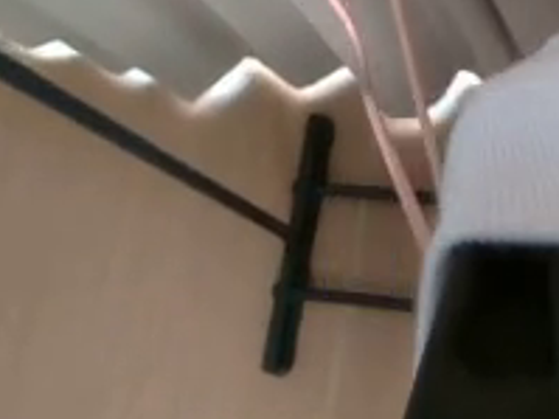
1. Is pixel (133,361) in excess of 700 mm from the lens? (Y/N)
Y
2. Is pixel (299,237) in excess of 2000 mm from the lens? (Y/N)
N
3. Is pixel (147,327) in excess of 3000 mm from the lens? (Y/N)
N
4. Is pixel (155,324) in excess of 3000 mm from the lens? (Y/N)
N
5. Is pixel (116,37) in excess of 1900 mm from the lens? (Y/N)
N
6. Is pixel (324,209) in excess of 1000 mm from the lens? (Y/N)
Y
